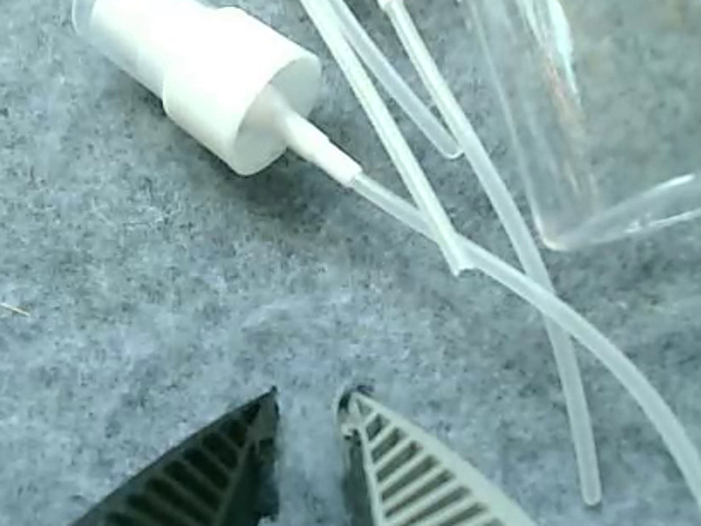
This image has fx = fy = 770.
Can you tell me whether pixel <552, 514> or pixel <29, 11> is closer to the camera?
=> Pixel <552, 514> is closer.
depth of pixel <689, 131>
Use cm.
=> The camera is 13.4 cm from pixel <689, 131>.
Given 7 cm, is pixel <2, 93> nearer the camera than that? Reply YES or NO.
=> NO
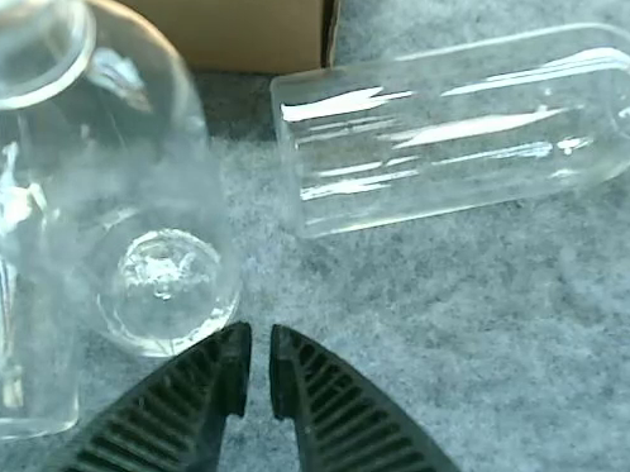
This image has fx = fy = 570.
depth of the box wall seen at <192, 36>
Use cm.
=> The camera is 16.1 cm from the box wall seen at <192, 36>.
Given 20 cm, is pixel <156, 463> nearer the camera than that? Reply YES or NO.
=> YES
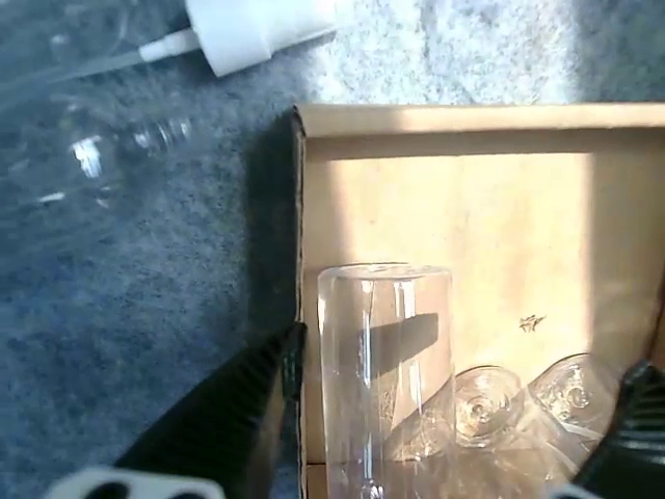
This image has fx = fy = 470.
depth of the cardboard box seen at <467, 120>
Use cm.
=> The camera is 11.7 cm from the cardboard box seen at <467, 120>.
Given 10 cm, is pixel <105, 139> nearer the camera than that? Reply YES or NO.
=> NO
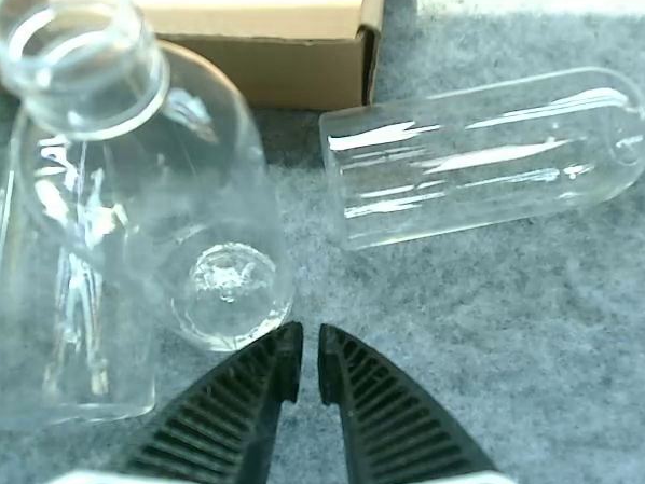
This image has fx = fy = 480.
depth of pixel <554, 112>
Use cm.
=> The camera is 17.3 cm from pixel <554, 112>.
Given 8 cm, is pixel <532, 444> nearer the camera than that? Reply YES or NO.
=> NO
